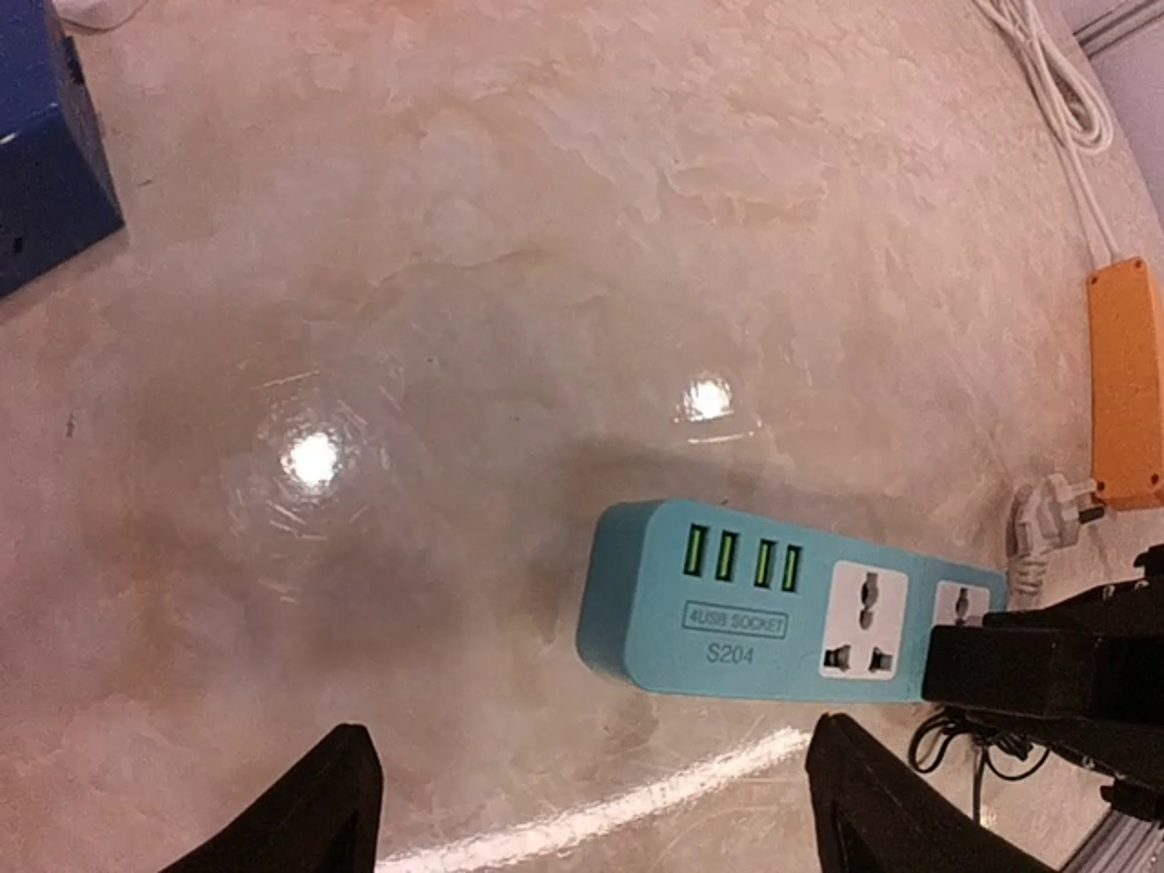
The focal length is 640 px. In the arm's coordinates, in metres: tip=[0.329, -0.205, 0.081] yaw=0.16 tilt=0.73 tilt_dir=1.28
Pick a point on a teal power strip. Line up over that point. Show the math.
Teal power strip: at (710, 601)
Spot straight below the gripper: (490, 680)
Offset right in the image: about 0.049 m
Offset up in the image: about 0.020 m
Image right, in the arm's axes = (cos(yaw), sin(yaw)) = (cos(0.16), sin(0.16)) = (0.987, 0.159)
Image up, in the arm's axes = (-sin(yaw), cos(yaw)) = (-0.159, 0.987)
Move = offset right * image right + offset up * image up = 0.049 * (0.987, 0.159) + 0.020 * (-0.159, 0.987) = (0.045, 0.028) m
Target = tip + move = (0.329, -0.205) + (0.045, 0.028) = (0.374, -0.177) m
Distance to move = sqrt(0.045^2 + 0.028^2) = 0.053 m
Lined up to begin with (within 0.02 m)? 0.053 >= 0.02, so no
